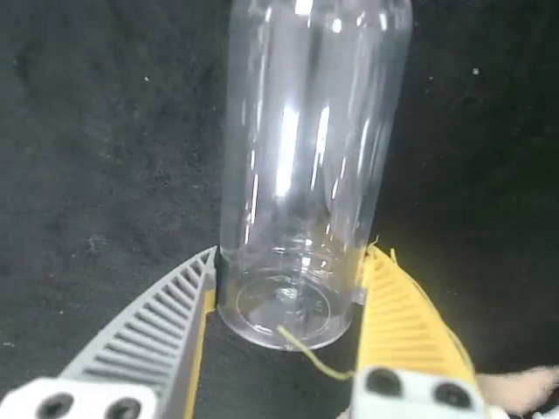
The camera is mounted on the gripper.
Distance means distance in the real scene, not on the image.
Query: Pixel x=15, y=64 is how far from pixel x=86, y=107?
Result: 2.8 centimeters.
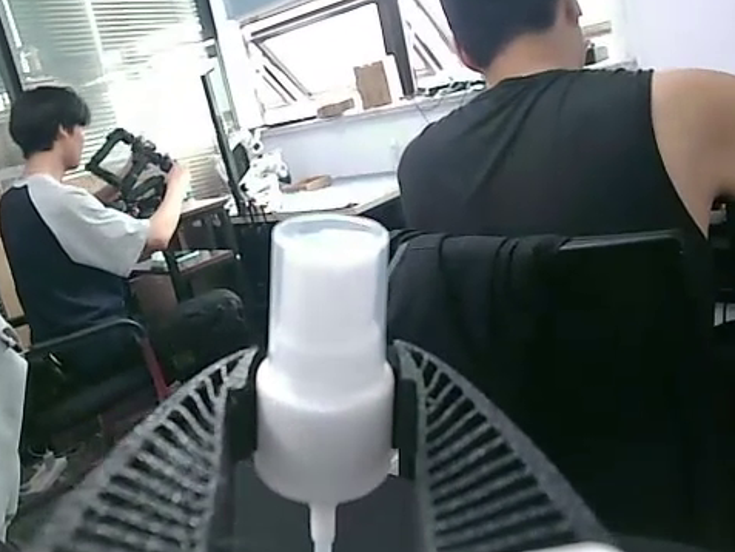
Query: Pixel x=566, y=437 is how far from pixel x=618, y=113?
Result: 34.0 centimeters.
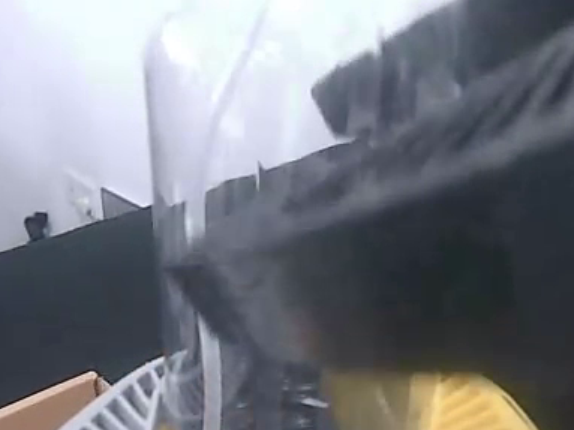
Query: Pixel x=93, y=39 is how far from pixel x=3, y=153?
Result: 63.2 centimeters.
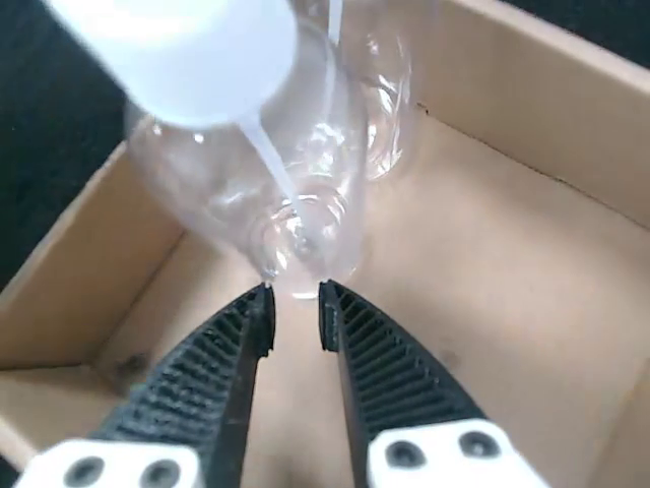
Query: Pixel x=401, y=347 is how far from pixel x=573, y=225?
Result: 9.5 centimeters.
